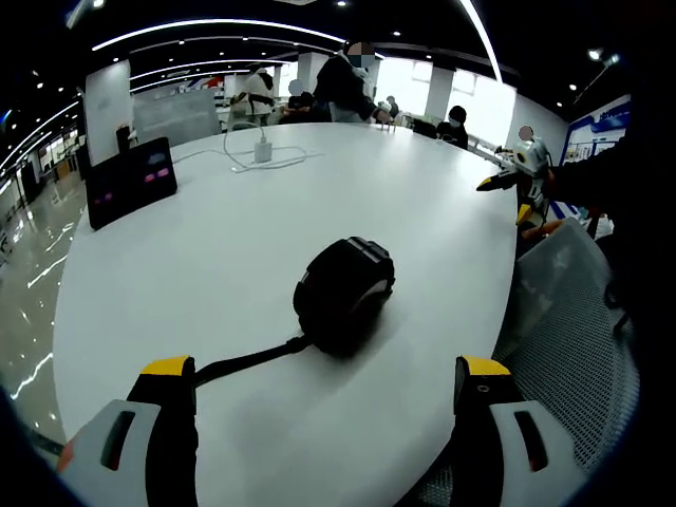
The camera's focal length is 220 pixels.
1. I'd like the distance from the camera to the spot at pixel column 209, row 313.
7.8 inches
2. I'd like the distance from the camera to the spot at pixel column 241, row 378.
6.1 inches
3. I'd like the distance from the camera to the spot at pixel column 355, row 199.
16.5 inches
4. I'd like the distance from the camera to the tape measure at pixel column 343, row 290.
5.9 inches
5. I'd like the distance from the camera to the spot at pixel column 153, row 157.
13.3 inches
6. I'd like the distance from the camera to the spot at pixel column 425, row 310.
9.2 inches
